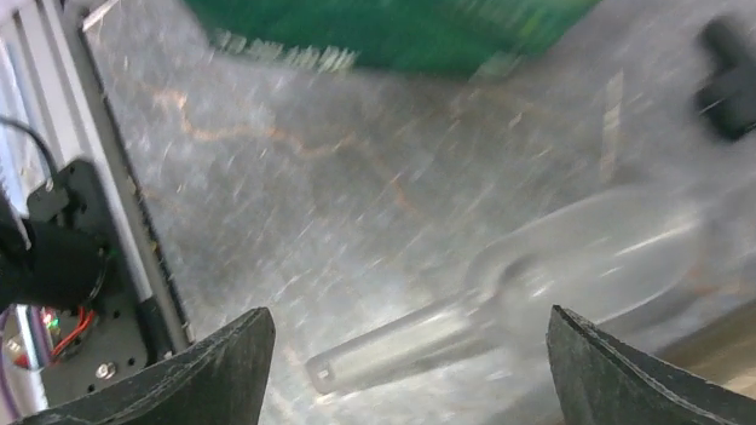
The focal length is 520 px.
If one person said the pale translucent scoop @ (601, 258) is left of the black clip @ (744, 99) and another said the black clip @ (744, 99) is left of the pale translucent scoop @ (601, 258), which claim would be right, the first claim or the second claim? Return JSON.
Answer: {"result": "the first claim"}
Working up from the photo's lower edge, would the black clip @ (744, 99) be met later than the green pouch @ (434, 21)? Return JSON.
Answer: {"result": "no"}
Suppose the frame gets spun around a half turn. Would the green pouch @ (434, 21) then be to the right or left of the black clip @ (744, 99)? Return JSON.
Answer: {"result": "right"}
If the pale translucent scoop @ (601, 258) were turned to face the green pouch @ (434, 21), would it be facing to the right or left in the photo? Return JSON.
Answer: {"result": "left"}
